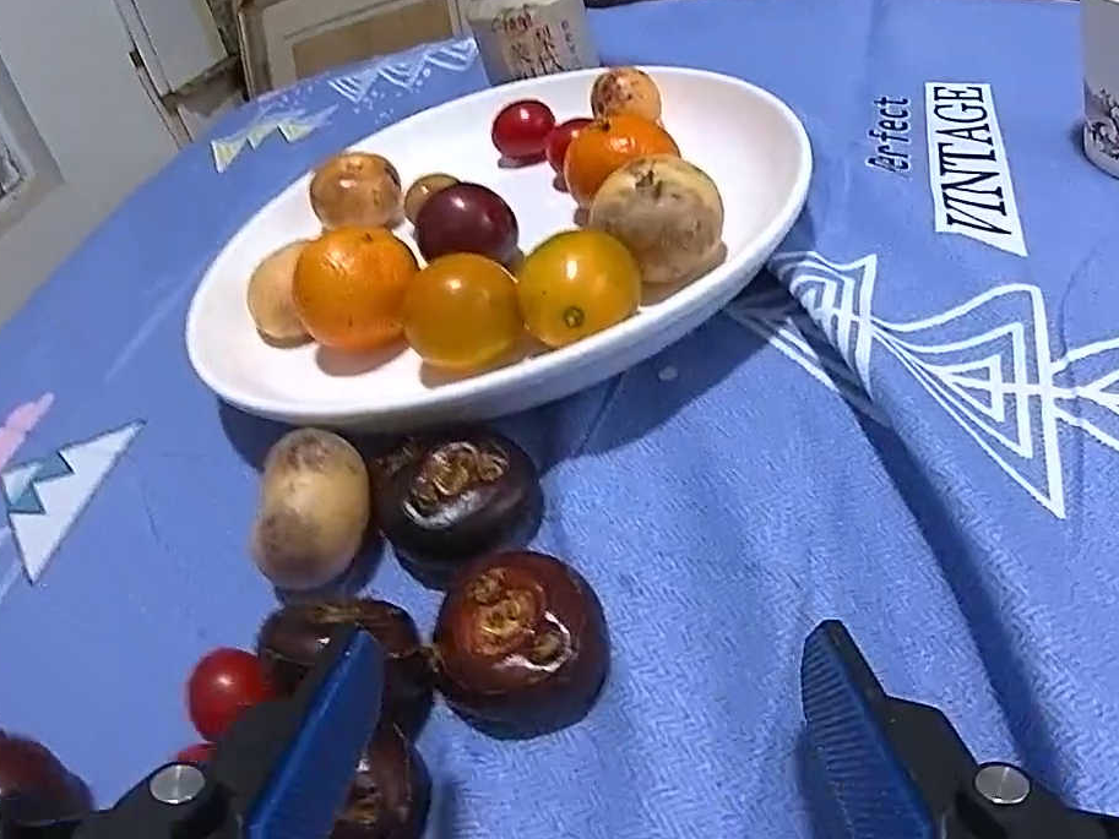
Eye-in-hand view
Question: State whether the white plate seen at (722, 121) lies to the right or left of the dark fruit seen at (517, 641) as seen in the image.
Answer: right

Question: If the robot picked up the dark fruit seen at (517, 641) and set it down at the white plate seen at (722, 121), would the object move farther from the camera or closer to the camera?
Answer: farther

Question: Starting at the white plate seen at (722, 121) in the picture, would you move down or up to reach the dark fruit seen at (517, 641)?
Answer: down

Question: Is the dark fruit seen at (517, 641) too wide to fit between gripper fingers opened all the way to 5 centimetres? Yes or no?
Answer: no

